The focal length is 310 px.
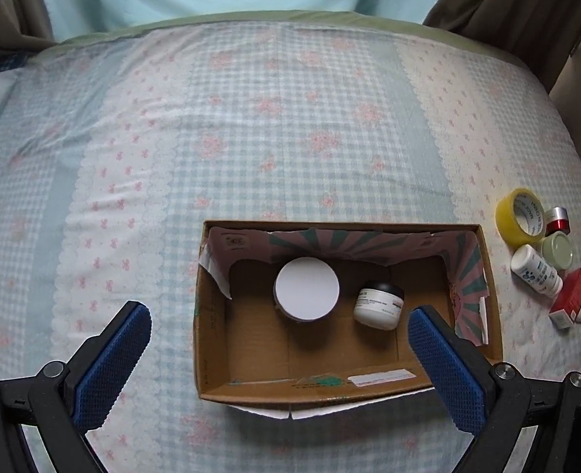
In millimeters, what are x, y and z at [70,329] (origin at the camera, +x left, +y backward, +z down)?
(310, -337, 137)

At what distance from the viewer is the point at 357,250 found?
361 mm

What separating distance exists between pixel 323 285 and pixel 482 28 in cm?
86.6

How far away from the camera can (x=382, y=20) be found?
599 millimetres

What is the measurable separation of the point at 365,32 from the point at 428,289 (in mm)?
562

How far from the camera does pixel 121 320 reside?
9.3cm

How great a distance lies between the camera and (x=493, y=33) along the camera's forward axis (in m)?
0.603

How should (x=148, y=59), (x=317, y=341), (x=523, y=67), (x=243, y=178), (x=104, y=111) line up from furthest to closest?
(x=523, y=67), (x=148, y=59), (x=104, y=111), (x=243, y=178), (x=317, y=341)

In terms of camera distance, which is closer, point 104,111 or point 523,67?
point 104,111

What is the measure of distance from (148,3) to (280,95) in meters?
0.681

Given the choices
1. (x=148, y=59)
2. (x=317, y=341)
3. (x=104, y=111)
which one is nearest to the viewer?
(x=317, y=341)

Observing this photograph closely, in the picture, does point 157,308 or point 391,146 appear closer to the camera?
point 157,308

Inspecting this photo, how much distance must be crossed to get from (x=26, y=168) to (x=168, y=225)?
366 mm

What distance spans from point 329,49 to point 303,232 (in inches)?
17.44

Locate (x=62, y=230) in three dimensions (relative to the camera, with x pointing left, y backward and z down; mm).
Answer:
(359, -386, -5)

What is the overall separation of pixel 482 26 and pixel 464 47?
6.12 inches

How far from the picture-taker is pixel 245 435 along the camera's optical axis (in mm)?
310

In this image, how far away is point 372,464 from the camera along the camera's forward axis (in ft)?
0.980

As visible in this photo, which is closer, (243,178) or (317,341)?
(317,341)

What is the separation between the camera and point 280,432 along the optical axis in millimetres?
314

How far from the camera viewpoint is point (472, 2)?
0.530 metres

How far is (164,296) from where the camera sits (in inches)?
14.44

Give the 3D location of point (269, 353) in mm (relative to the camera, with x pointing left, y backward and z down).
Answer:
(25, -349, 141)
